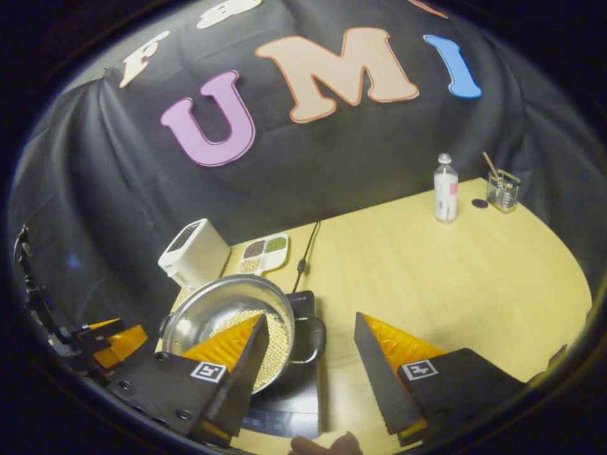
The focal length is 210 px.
Operator: Which one's nearer, the spot at pixel (203, 291) or the spot at pixel (459, 330)? Reply in plain English.
Robot: Should be the spot at pixel (459, 330).
Operator: Find the depth of the spot at pixel (424, 294). Reply in plain English.
Robot: 0.311 m, roughly.
Operator: Need to know how much deeper the spot at pixel (413, 102) is than the spot at pixel (181, 327). Reply in plain English.
Robot: 0.103 m, approximately.
Operator: Between the spot at pixel (353, 83) and the spot at pixel (432, 206), how far is it? Reply in plain English.
Robot: Roughly 0.454 m.
Operator: What's the distance to the spot at pixel (353, 83) from the camera position? Reply in plain English.
Robot: Maybe 0.370 m.
Operator: Say how far the spot at pixel (424, 294) is from the spot at pixel (181, 327). Reply in plain English.
Robot: Close to 0.460 m.
